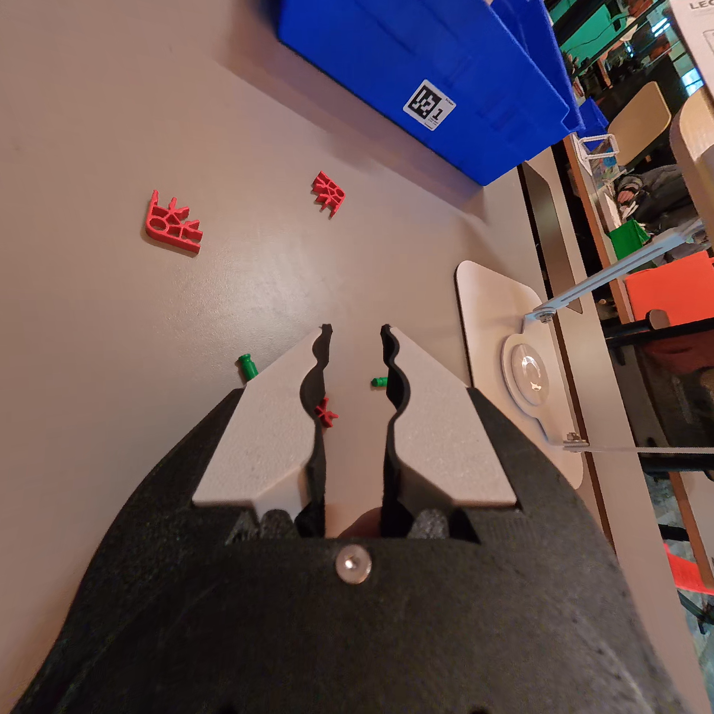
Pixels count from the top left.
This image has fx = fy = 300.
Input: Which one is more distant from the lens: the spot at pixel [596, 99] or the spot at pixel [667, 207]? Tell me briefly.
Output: Probably the spot at pixel [596, 99].
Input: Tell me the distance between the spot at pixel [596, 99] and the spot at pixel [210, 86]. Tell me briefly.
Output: Just about 3.584 meters.
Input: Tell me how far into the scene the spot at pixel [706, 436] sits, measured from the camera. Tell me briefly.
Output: 0.923 meters, roughly.
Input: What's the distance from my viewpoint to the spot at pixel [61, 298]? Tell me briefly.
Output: 0.120 meters.
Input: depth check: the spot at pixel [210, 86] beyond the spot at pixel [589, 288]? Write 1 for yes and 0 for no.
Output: 0
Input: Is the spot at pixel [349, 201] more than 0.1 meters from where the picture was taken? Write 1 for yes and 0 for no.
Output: 1
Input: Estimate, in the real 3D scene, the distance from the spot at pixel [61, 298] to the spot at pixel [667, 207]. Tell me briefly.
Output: 2.617 meters
